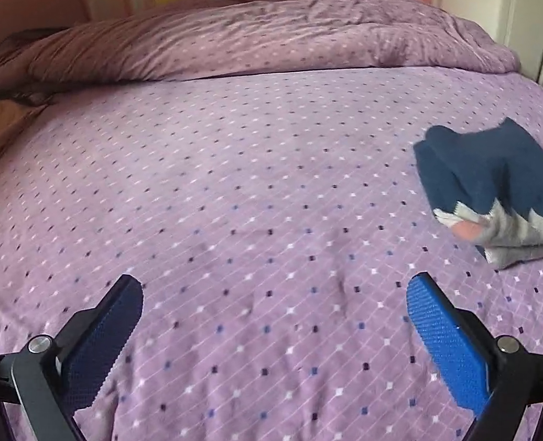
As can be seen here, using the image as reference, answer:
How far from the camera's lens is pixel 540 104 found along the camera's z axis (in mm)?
704

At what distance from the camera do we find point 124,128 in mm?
694

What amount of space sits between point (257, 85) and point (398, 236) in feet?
1.881

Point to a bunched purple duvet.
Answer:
(251, 39)

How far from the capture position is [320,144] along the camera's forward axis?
0.596m

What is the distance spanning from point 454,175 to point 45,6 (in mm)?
1868

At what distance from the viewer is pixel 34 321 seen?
13.13 inches

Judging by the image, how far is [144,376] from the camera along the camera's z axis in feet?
1.002

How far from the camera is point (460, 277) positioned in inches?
14.40

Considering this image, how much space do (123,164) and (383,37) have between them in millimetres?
827

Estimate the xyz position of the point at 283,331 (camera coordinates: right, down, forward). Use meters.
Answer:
(0.013, 0.121, 0.340)

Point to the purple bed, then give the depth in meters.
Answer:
(220,218), 0.470 meters

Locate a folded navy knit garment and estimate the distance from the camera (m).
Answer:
(495, 187), 0.349 m

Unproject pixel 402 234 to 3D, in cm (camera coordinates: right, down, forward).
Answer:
(18.3, 2.2, 43.0)

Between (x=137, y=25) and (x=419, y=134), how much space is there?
0.891 m

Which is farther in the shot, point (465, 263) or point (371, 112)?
point (371, 112)

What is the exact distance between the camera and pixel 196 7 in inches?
39.89

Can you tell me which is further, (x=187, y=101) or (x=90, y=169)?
(x=187, y=101)

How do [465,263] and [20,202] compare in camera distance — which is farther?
[20,202]

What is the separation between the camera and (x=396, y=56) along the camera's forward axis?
0.870 metres
